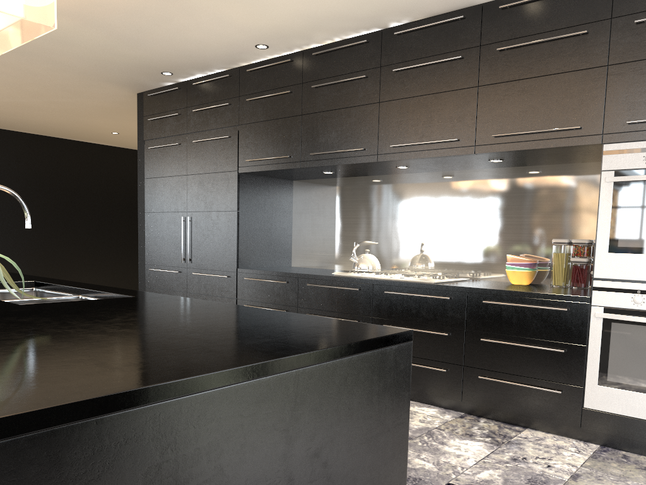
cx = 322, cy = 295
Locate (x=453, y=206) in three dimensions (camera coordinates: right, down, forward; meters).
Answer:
(1.00, -0.68, 4.26)

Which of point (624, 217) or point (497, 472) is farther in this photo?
point (624, 217)

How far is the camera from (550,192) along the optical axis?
380 centimetres

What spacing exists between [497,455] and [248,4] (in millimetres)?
3005

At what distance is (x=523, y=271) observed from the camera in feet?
12.3

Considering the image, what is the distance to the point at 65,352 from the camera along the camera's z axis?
3.72ft

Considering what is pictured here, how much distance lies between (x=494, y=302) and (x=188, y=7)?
104 inches

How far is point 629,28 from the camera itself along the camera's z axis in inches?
112

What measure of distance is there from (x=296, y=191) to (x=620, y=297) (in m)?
3.13

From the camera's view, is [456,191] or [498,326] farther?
[456,191]

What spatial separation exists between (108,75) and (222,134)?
4.11ft

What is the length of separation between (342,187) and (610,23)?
2.46 meters

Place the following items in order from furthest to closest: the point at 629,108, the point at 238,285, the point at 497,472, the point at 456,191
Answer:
1. the point at 238,285
2. the point at 456,191
3. the point at 629,108
4. the point at 497,472

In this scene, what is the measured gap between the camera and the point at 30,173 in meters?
8.23

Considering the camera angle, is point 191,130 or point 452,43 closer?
point 452,43

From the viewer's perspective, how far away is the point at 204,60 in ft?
15.0

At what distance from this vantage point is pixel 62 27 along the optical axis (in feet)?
12.8

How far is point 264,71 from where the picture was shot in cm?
449

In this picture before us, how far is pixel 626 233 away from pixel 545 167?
1063 millimetres

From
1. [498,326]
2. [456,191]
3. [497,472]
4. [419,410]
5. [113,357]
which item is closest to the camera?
[113,357]

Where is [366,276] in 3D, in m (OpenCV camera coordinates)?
(0.32, -0.14, 4.09)

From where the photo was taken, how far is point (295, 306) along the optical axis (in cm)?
445

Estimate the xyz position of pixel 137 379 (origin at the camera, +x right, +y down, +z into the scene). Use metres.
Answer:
(-0.31, 0.14, 0.94)
